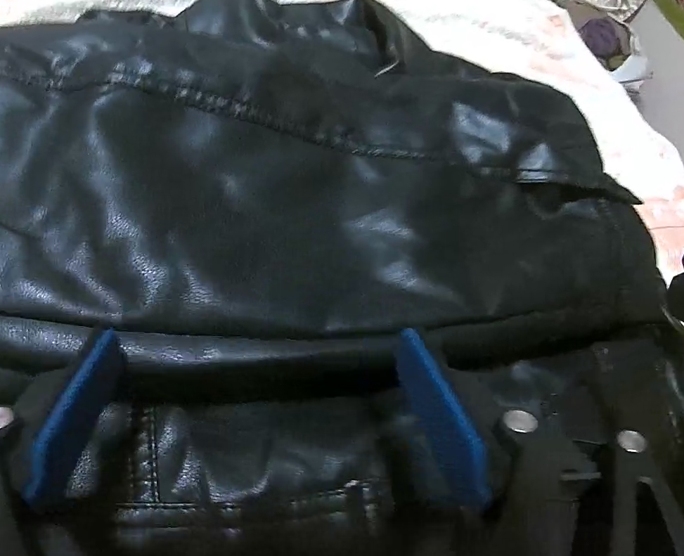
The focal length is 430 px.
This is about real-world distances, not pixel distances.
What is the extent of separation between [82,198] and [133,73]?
0.222 feet

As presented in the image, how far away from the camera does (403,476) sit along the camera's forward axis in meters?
0.14

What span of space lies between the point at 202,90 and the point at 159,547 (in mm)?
174

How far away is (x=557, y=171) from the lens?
0.23 meters

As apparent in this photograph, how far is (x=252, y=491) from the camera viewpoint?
0.401 ft

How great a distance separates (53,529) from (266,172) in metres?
0.15

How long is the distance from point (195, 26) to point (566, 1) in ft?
5.51

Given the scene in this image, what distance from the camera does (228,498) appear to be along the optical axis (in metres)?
0.12

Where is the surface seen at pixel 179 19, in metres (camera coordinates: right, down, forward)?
(-0.098, -0.164, 0.225)

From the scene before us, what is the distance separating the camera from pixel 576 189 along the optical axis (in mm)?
224

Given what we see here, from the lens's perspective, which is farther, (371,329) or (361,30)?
(361,30)

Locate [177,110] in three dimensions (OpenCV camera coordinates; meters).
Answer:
(-0.064, -0.067, 0.154)

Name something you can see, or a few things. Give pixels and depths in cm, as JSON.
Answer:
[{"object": "black leather jacket", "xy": [257, 197], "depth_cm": 15.1}]

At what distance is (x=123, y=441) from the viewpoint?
119mm

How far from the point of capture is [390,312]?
14.8cm

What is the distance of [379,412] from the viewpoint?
6.10 inches

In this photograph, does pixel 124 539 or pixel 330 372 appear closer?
pixel 124 539

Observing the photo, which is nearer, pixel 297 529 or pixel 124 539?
pixel 124 539
